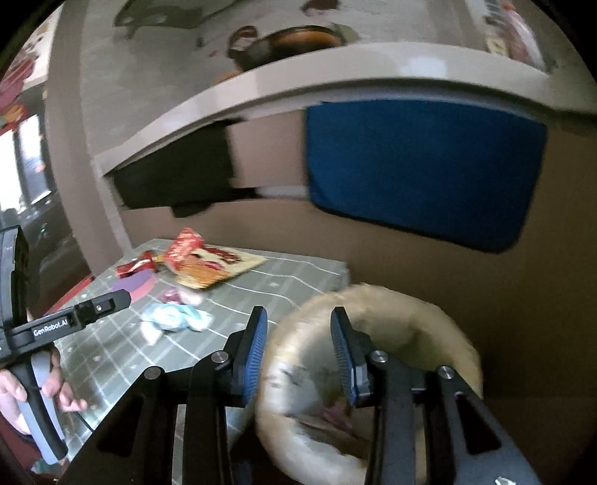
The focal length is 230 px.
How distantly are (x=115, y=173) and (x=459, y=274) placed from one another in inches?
42.21

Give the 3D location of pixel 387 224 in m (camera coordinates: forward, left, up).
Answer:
(0.336, -0.139, 0.045)

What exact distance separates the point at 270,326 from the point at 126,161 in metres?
0.736

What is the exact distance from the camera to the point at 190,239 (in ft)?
1.415

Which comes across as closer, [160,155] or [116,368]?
[116,368]

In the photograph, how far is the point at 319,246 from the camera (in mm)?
421

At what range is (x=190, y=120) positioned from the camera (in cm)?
36.5

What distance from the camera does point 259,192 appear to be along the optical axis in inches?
17.20

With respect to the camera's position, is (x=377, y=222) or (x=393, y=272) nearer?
(x=377, y=222)

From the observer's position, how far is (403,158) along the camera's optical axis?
272 millimetres

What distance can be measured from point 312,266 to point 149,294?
33.4cm

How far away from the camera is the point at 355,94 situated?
0.271 m

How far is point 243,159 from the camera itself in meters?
0.394

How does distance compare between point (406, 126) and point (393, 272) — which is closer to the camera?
point (406, 126)

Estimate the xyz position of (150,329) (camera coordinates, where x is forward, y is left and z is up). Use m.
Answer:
(0.280, 0.221, -0.115)

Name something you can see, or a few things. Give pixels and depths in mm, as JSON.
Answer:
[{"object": "mat", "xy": [260, 287], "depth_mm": 376}, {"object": "orange snack bag", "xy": [212, 266], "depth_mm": 376}, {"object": "pale-lined bin", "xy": [392, 310], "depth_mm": 260}, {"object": "round sponge", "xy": [134, 284], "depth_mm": 380}]

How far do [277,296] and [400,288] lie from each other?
0.219 m

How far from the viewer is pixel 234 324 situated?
308mm
